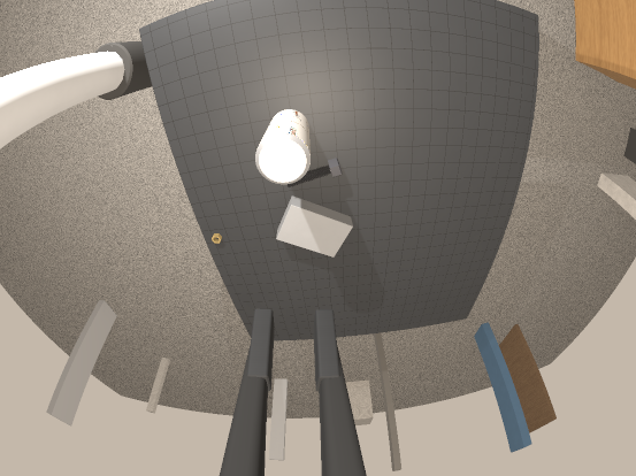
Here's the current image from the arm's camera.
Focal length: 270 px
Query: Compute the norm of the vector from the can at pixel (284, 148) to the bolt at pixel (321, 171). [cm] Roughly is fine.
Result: approx. 14 centimeters
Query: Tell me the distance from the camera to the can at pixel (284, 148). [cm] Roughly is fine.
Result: approx. 24 centimeters
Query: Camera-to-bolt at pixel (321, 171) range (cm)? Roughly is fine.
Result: approx. 38 centimeters
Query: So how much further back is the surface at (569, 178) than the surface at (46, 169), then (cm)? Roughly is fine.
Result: approx. 19 centimeters
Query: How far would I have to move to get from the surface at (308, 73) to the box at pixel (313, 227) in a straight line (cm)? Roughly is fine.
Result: approx. 23 centimeters
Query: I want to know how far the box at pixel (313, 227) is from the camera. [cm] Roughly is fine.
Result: approx. 42 centimeters
